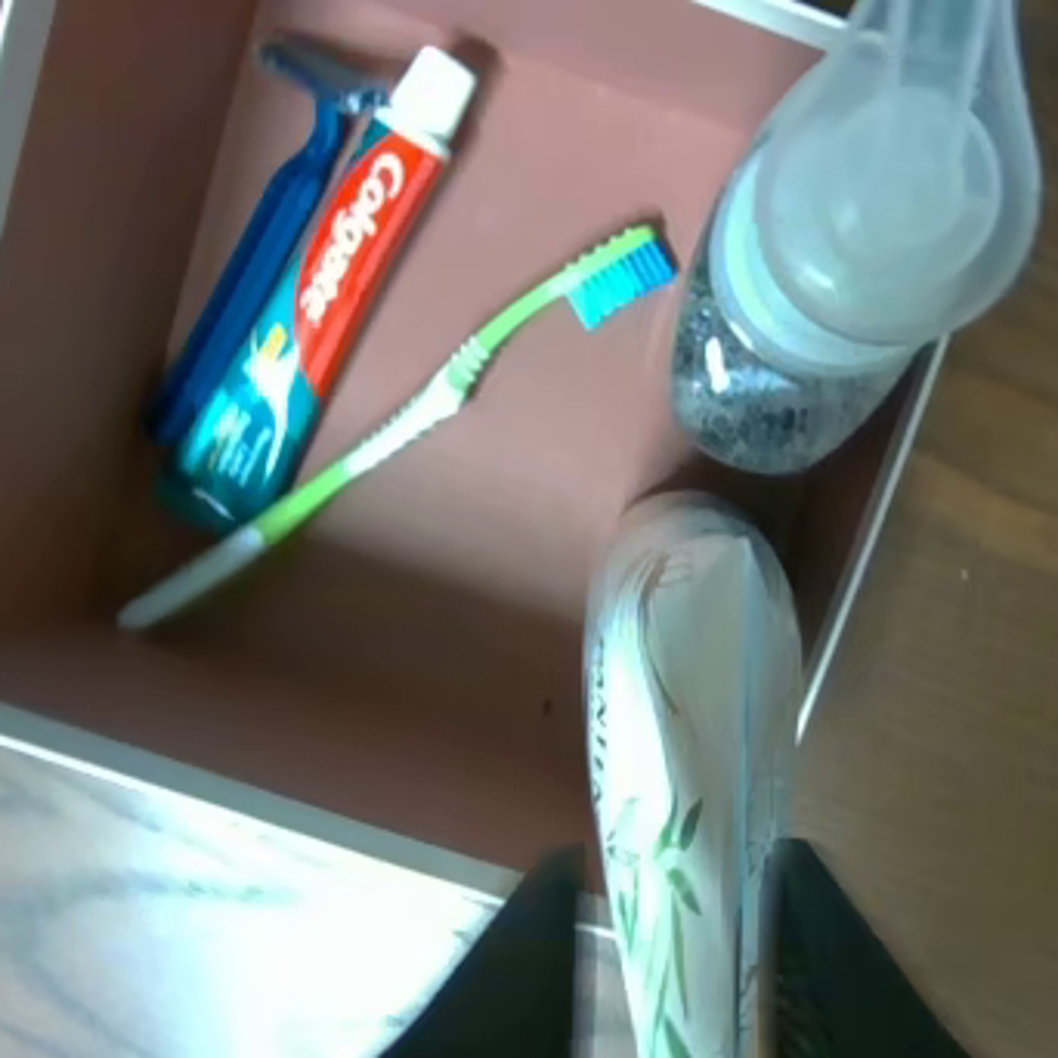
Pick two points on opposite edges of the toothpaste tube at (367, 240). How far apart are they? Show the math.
Actual size ≈ 14.3 cm
Opposite edges: (200, 522), (467, 72)
Apparent size = √((467 − 200)² + (522 − 72)²) = 523 px
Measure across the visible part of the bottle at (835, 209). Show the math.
Actual size ≈ 3.6 cm
Opposite edges: (754, 145), (972, 318)
Apparent size = √((972 − 754)² + (318 − 145)²) = 278 px
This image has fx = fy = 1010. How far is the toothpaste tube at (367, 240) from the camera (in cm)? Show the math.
Distance = focal length × actual size ÷ apparent size = 1010 × 14.3 ÷ 523 = 27.6 cm
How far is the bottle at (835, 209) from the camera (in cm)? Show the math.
Distance = focal length × actual size ÷ apparent size = 1010 × 3.6 ÷ 278 = 13.1 cm
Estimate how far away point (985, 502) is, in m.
0.295
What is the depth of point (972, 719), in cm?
30.5
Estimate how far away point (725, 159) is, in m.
0.278
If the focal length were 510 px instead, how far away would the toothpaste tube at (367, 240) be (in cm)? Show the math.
Distance = focal length × actual size ÷ apparent size = 510 × 14.3 ÷ 523 = 13.9 cm
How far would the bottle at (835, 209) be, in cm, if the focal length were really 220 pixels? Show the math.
Distance = focal length × actual size ÷ apparent size = 220 × 3.6 ÷ 278 = 2.8 cm
